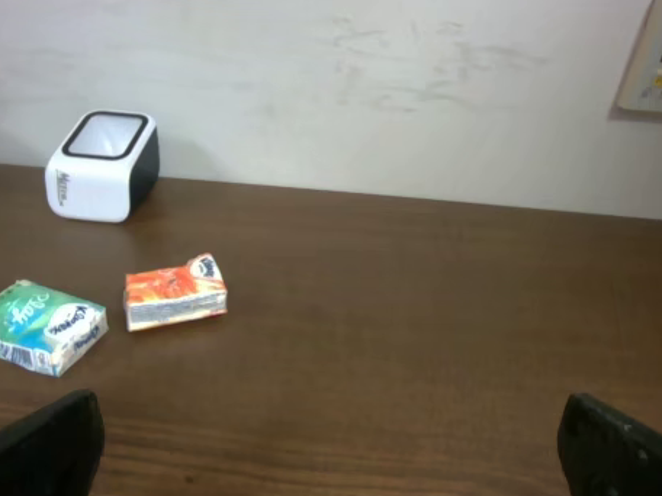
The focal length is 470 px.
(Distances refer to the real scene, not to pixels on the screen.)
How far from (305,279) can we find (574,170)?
0.404 m

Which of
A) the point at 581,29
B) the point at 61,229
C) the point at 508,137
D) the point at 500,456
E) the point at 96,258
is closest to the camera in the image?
the point at 500,456

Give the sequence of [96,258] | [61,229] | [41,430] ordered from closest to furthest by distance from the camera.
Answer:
[41,430], [96,258], [61,229]

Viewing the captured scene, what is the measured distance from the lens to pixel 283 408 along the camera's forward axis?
310mm

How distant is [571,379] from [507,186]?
333mm

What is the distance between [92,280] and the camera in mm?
413

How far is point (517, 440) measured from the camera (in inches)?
11.90

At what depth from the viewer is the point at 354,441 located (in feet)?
0.957

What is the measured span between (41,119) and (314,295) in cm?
44.7

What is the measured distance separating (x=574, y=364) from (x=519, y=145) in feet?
1.060

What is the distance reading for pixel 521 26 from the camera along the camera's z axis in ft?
1.737

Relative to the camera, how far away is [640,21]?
0.521 m

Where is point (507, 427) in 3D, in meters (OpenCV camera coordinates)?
(0.116, 0.118, 0.311)

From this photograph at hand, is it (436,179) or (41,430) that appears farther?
(436,179)

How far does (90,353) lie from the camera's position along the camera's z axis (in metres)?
0.338

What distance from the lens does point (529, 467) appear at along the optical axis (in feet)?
0.935

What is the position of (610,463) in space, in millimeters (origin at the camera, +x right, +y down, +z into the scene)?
(47, 36, 79)

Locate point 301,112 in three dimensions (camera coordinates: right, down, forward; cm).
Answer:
(-3.7, -17.0, 58.7)

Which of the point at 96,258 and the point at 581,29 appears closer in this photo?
the point at 96,258

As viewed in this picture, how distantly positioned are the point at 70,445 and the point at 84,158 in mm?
472

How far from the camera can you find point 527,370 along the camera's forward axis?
1.181 ft

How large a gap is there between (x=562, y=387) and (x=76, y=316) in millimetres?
353

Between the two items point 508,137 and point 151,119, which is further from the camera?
point 508,137
